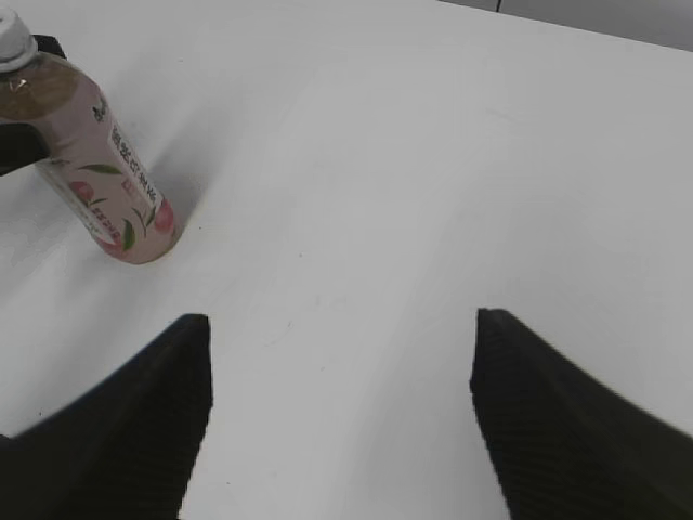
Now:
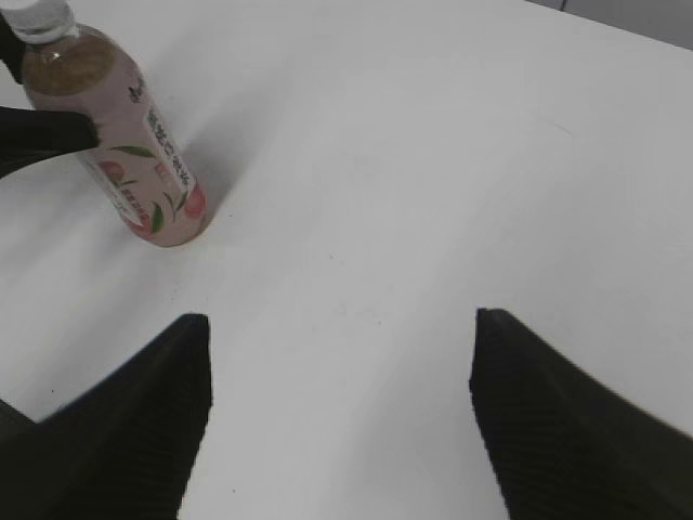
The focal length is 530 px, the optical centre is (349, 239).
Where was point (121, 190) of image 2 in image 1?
[91, 209]
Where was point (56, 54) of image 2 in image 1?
[23, 81]
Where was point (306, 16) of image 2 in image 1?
[256, 37]
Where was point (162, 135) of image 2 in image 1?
[127, 153]
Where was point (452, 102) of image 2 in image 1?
[400, 104]
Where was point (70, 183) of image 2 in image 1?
[40, 212]
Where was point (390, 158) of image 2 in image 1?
[347, 160]
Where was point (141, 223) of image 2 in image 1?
[113, 242]
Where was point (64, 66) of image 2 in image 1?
[30, 92]
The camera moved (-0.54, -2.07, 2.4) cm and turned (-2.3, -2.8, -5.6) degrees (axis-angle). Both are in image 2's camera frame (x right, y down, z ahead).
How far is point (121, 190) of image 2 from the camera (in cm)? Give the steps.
In image 1: (91, 209)
Lens distortion: small
With the camera's turn undone = (91, 209) rotated by (2.3, 2.8, 5.6) degrees = (126, 165)
Shift in y = 165 - 190 = -25 px
Pixels from centre = 165 - 239 = -74 px
Depth = (focal length · move down - pixels from centre · move ahead) / shift = (530 · (-2.07) - (-74) · 2.4) / (-25) = (-1097.1 - (-177.6)) / (-25) = -919.5 / (-25) = 36.8 cm
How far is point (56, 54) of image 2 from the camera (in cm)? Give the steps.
In image 1: (23, 81)
Lens distortion: small
With the camera's turn undone = (23, 81) rotated by (2.3, 2.8, 5.6) degrees = (71, 33)
Shift in y = 33 - 54 = -21 px
Pixels from centre = 33 - 239 = -206 px
Depth = (focal length · move down - pixels from centre · move ahead) / shift = (530 · (-2.07) - (-206) · 2.4) / (-21) = (-1097.1 - (-494.4)) / (-21) = -602.7 / (-21) = 28.7 cm
